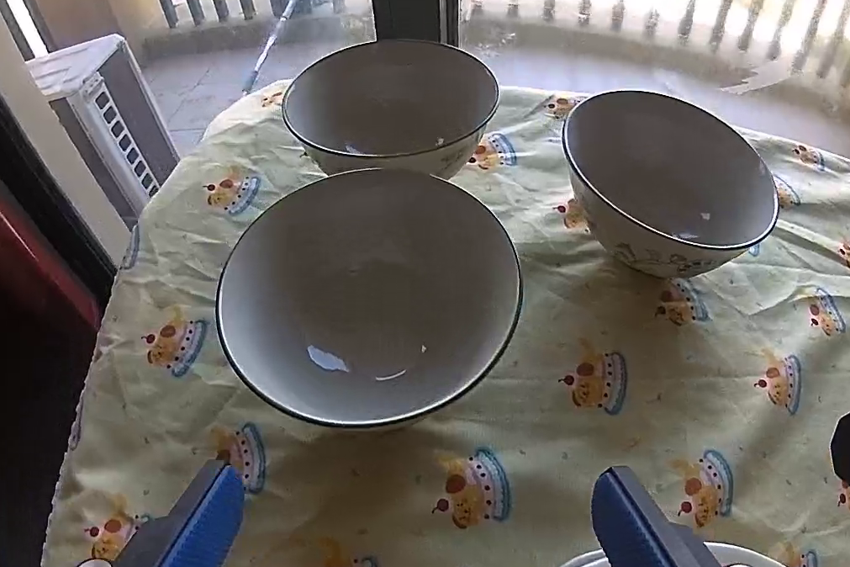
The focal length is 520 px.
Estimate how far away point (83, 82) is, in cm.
100.1
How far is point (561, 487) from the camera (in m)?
0.227
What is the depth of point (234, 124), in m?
0.360
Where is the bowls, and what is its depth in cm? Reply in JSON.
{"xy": [369, 296], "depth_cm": 25.1}
